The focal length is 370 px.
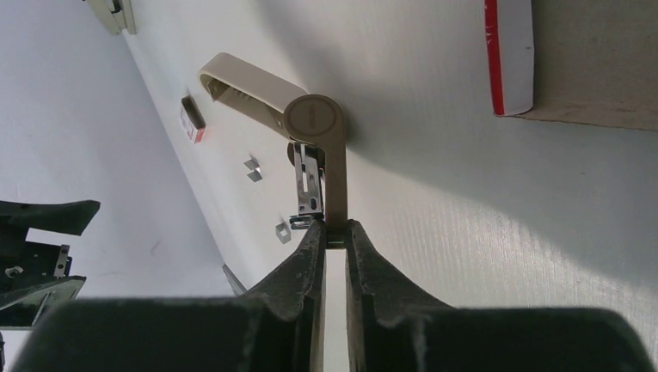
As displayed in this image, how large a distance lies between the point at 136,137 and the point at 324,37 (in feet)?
2.359

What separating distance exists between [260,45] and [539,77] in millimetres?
161

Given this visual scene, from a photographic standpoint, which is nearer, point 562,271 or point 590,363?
point 590,363

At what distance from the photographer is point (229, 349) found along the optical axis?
0.103ft

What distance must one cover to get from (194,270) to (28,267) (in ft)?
1.483

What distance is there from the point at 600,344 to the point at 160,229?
88.0 centimetres

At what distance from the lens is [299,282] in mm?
85

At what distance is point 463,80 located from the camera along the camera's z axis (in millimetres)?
105

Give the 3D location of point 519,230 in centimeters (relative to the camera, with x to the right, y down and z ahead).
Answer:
(5.8, 1.4, 11.0)

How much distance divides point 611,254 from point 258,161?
253 millimetres

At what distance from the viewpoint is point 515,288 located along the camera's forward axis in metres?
0.122

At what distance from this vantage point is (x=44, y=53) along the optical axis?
659 millimetres

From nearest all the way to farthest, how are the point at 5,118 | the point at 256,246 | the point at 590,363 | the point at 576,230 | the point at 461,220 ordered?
the point at 590,363 < the point at 576,230 < the point at 461,220 < the point at 256,246 < the point at 5,118

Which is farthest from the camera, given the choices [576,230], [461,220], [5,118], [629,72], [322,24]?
[5,118]

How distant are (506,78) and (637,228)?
0.046m

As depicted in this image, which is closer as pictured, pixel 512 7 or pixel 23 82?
pixel 512 7

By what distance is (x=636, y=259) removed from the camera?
84mm

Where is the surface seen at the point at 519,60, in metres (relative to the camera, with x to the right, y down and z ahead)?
(0.044, -0.029, 0.083)

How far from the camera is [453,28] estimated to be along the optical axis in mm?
100

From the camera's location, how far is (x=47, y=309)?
39.0 cm

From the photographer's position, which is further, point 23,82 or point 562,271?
point 23,82

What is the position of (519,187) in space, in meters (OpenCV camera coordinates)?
(0.055, 0.000, 0.104)

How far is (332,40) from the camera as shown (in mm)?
150
